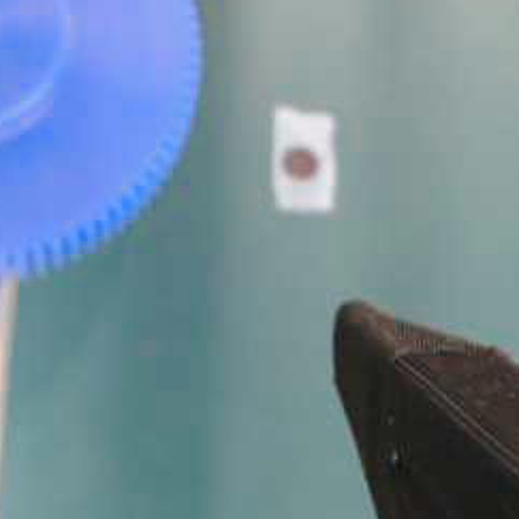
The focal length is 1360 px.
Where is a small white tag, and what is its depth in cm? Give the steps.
Position in the image: (302, 159)
Edge pixels: (272, 159), (336, 159)
Size in the image = 336 - 272 = 64 px
Real size ~ 2.0 cm
Distance from the camera = focal length * real size / size in the image = 1360 * 2.0 / 64 = 42.5 cm
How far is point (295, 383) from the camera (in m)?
0.407
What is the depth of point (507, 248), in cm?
42.6
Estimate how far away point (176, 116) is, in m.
0.368
